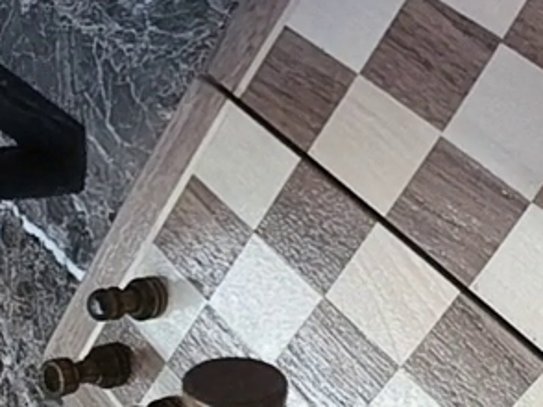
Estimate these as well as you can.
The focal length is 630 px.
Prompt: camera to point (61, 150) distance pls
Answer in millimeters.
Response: That's 122 mm.

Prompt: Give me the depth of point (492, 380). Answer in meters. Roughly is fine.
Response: Approximately 0.16 m.

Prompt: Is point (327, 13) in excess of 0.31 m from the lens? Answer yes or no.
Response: no

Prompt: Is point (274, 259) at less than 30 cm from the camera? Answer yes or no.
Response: yes

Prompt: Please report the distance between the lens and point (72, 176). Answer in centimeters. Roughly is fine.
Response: 13 cm from the camera.

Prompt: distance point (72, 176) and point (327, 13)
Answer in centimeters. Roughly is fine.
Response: Around 10 cm.

